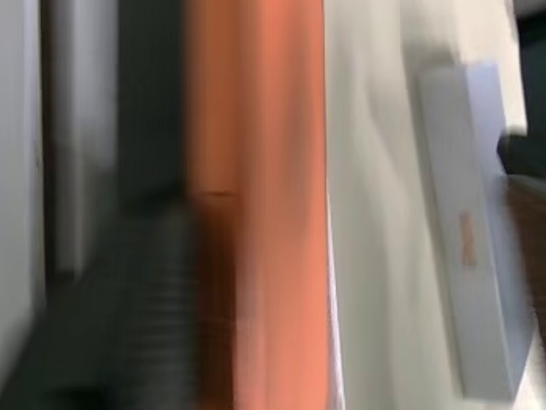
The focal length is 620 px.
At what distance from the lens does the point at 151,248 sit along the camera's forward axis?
0.074 metres

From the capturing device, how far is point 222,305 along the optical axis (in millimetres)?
85

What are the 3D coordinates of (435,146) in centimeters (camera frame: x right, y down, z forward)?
(9.5, -3.4, 35.7)

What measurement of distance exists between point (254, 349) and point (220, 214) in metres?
0.019

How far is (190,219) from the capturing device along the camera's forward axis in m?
0.084

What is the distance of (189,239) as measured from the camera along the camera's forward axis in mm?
82

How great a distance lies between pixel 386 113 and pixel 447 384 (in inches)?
6.33

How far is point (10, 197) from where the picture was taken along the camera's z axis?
3.60 inches

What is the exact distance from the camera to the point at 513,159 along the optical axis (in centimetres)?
21.5

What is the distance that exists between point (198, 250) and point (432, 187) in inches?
11.61

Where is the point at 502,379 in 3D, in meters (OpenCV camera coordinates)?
(0.132, 0.100, 0.359)

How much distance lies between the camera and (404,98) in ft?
1.097

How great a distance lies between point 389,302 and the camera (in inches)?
11.31

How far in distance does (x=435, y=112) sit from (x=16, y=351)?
0.320m

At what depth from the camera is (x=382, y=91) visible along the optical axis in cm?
30.5

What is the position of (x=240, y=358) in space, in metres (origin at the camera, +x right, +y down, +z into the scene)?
(-0.004, 0.021, 0.086)

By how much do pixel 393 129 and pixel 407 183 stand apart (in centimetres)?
3.0
